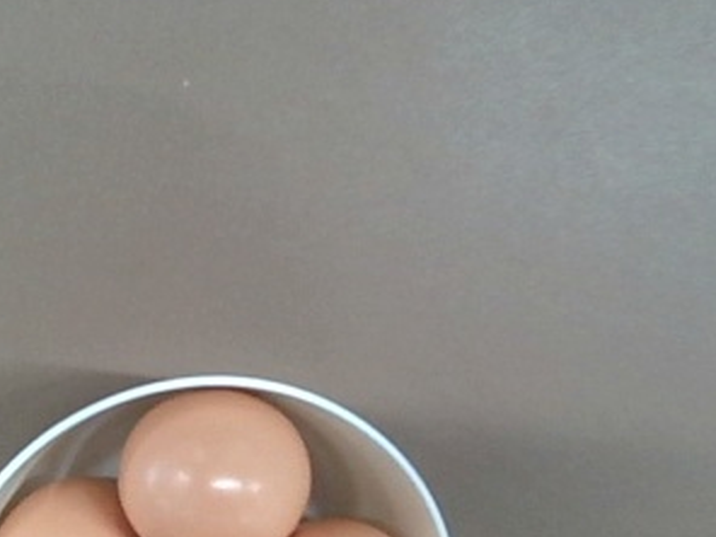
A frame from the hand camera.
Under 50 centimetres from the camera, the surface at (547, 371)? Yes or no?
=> yes
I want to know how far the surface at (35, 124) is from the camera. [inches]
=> About 8.8 inches from the camera.
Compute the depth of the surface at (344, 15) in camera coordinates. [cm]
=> About 24.4 centimetres.
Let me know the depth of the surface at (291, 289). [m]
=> Maybe 0.246 metres.
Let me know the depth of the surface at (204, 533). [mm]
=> 197 millimetres from the camera.
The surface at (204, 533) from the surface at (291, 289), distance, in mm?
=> I get 73 millimetres.
